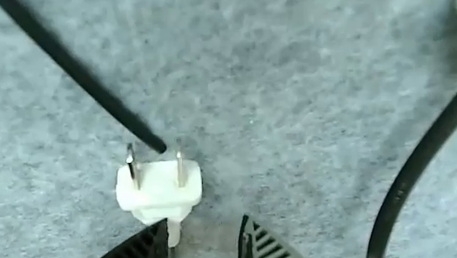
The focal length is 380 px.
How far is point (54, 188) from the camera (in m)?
0.115
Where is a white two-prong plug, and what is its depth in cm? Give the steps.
Location: (158, 191)
Edge pixels: (118, 170), (191, 207)
Apparent span = √((191 - 118)² + (207 - 170)²) = 82 px
Actual span ≈ 2.4 cm
Depth = focal length × actual span / apparent span = 380 × 2.4 / 82 = 11.1 cm
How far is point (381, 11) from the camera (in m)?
0.079
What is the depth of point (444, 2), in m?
0.079
